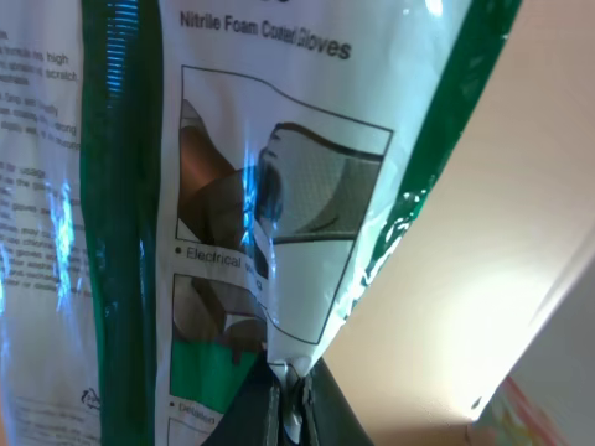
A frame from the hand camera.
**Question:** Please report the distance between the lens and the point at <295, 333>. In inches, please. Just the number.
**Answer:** 3.1

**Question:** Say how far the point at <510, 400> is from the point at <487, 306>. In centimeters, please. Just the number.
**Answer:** 24.8

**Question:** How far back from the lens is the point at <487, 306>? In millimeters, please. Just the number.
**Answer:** 520

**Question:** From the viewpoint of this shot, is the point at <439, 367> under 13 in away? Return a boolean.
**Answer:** false

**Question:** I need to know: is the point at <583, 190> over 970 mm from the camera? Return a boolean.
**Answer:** false

